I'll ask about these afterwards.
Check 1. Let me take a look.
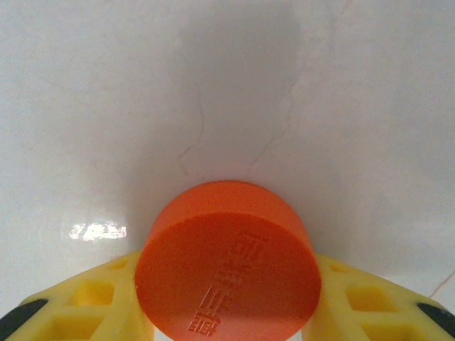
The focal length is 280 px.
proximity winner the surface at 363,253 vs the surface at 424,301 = The surface at 424,301
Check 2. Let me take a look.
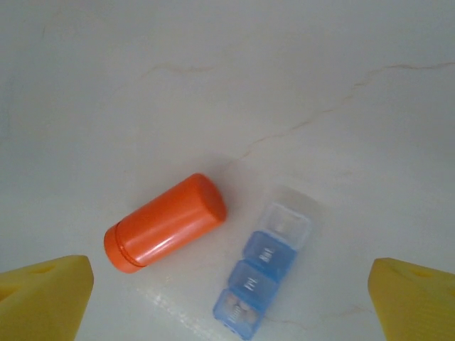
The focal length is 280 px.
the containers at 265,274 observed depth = 23.2 centimeters
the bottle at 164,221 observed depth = 23.7 centimeters
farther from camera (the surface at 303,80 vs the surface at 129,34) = The surface at 129,34
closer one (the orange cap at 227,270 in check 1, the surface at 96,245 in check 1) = The orange cap at 227,270 in check 1
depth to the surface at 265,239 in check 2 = 23.7 centimeters
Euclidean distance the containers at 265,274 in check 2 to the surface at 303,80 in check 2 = 18.3 centimeters
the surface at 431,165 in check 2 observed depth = 22.5 centimeters
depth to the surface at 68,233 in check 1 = 9.2 centimeters
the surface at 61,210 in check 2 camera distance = 34.2 centimeters
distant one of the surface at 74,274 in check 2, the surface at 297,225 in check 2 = The surface at 297,225 in check 2
